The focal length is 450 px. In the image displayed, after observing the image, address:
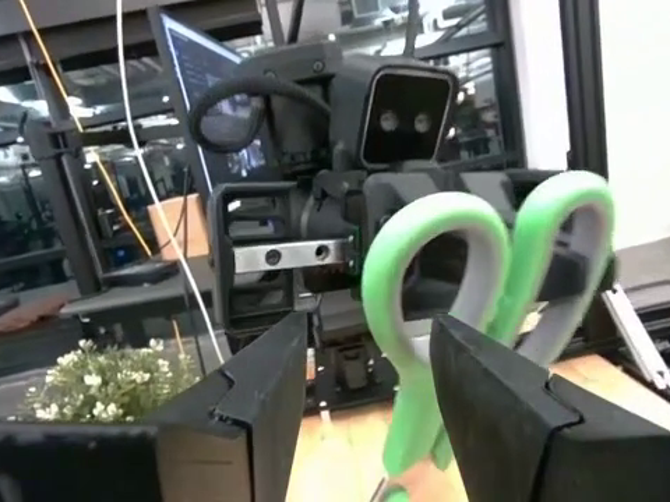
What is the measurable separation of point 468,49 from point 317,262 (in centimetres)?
356.0

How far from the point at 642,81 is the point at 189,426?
12.718 feet

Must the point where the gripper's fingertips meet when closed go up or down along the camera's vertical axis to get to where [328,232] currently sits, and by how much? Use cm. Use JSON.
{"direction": "up", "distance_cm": 2.8}

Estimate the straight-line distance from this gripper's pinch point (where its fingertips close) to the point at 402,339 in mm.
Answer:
17

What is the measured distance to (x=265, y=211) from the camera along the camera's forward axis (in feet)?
0.601

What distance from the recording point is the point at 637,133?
3.148 m

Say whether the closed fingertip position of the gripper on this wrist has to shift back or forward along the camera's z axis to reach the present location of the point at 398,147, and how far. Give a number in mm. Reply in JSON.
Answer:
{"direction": "forward", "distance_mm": 109}

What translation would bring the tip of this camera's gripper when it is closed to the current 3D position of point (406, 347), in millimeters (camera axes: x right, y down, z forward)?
(11, 7, 16)

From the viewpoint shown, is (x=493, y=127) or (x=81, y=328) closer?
(x=81, y=328)

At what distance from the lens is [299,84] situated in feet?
0.811

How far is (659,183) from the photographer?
321.7 cm

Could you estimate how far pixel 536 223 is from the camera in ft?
0.387

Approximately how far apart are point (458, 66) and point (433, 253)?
3.549 meters

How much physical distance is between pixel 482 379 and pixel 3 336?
2.073 meters

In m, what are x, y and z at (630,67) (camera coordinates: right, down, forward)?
(2.001, -1.245, 3.074)

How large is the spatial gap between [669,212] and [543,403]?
3.998 meters

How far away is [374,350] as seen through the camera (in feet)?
2.128

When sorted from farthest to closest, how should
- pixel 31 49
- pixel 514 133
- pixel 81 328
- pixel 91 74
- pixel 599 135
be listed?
pixel 514 133, pixel 91 74, pixel 31 49, pixel 81 328, pixel 599 135

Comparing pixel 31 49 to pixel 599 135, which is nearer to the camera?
pixel 599 135

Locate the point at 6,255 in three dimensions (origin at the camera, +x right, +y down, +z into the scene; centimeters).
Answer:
(-233.7, 3.5, 315.0)

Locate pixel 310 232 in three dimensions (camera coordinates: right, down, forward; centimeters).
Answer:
(-1.1, -0.8, 20.0)

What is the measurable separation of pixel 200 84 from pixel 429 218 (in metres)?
0.859

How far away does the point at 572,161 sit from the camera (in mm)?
599

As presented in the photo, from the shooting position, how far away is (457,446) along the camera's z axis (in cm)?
8.9

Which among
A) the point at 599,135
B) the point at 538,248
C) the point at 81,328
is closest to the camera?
the point at 538,248

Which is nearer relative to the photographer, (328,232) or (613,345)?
(328,232)

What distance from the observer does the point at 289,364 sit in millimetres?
77
